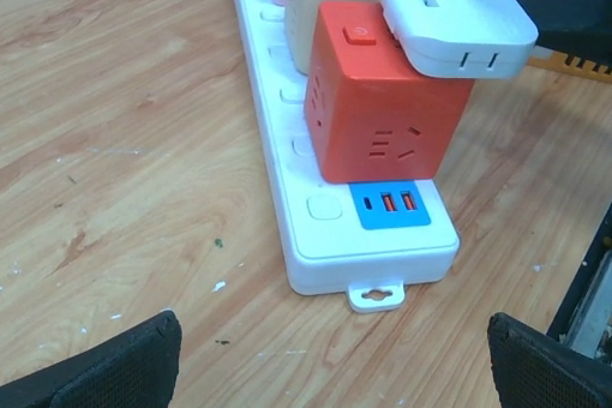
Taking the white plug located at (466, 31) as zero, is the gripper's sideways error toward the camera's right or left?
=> left
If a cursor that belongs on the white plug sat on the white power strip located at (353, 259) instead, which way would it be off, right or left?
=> left
